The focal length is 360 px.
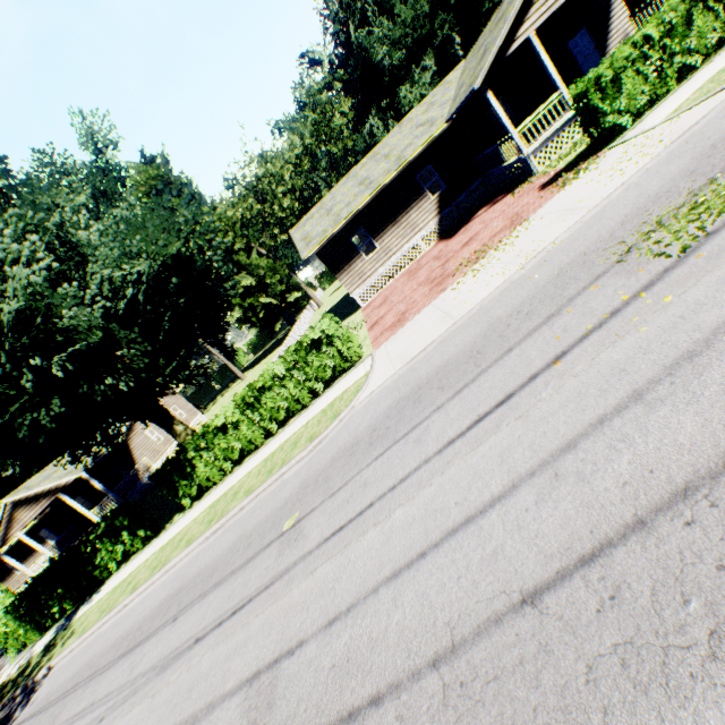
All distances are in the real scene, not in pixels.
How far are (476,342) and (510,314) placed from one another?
3.03 ft

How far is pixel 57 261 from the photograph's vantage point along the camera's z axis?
11.1m

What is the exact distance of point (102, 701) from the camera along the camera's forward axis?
303 inches

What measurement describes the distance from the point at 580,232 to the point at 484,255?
4.30m

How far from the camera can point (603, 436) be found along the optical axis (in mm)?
4012

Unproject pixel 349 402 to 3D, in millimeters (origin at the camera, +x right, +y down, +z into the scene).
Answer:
(-380, 1174, 10578)

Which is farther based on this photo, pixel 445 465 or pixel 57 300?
pixel 57 300

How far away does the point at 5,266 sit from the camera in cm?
1066

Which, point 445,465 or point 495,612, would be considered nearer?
point 495,612

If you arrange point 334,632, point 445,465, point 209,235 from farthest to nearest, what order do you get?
1. point 209,235
2. point 445,465
3. point 334,632

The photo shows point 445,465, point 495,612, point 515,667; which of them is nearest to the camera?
point 515,667

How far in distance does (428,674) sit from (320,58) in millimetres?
79489

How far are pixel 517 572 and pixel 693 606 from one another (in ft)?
4.45

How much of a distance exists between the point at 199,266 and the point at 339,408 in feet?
21.2

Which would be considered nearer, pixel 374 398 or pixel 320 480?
pixel 320 480

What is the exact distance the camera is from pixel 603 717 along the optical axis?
243 centimetres

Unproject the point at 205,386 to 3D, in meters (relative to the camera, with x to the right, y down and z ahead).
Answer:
(-32.24, 5.01, 74.50)

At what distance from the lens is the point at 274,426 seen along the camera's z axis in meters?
13.9

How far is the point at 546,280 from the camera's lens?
7.79 m

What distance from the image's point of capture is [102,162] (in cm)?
4456

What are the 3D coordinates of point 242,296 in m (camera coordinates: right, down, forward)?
(-14.47, -8.02, 43.88)

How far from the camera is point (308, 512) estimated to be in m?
7.54

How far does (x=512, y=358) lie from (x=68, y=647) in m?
16.6
